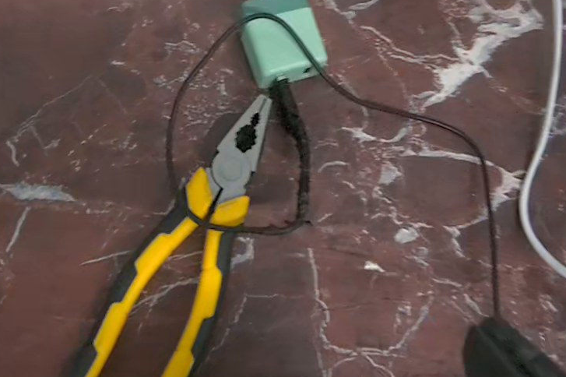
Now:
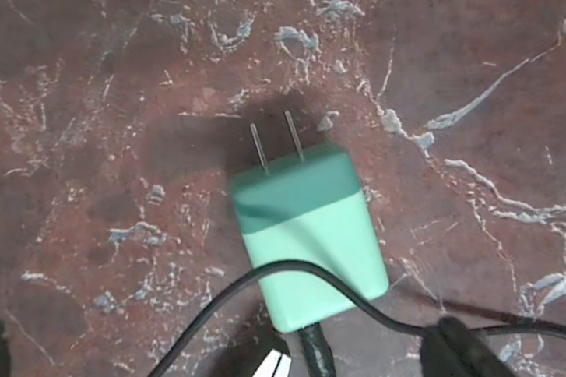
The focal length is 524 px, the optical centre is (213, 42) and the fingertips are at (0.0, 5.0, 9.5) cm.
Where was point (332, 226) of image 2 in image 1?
[296, 20]
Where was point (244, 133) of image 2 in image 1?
out of view
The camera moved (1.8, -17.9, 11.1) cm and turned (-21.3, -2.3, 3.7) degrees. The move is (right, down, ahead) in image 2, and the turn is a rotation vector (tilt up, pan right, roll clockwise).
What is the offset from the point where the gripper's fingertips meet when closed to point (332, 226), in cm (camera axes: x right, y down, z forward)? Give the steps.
Same point in image 1: (296, 20)
Lens distortion: small
Corrected for the turn = (296, 20) rotated by (21.3, 2.3, -3.7) degrees = (318, -196)
Disparity in y = -196 − 226 = -422 px
Pixels from centre = -196 − 42 = -238 px
Depth = (focal length × move down − pixels from centre × move ahead) ÷ disparity = (524 × (-17.9) − (-238) × 11.1) ÷ (-422) = (-9379.6 − (-2641.8)) ÷ (-422) = -6737.8 ÷ (-422) = 16.0 cm
Right of the camera ≈ 3.6 cm
Down from the camera ≈ 5.3 cm
Offset = (right, down, depth) − fingertips = (3.6, 5.3, 16.0) − (0.0, 5.0, 9.5) = (3.6, 0.3, 6.5) cm
Between the fingers? no
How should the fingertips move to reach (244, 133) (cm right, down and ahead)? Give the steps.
Same point in image 1: out of view, so can't triangulate
Depth ≈ 19.5 cm
Right of the camera ≈ 1.2 cm
Down from the camera ≈ 3.2 cm
Offset = (right, down, depth) − fingertips = (1.2, 3.2, 19.5) − (0.0, 5.0, 9.5) = (1.2, -1.8, 10.0) cm
Between the fingers? no
